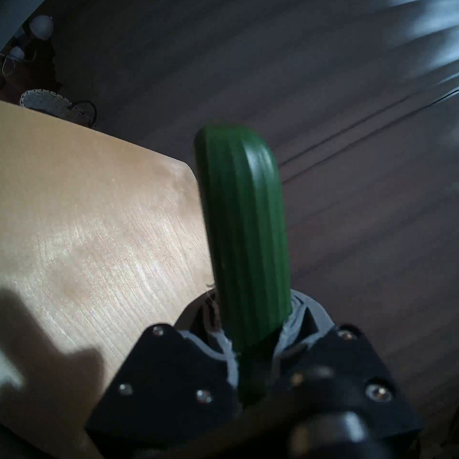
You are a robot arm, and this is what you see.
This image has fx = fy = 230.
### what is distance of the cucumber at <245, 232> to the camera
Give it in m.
About 0.07 metres

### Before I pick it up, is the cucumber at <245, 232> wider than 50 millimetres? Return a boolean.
False

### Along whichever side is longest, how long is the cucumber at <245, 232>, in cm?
About 8 centimetres

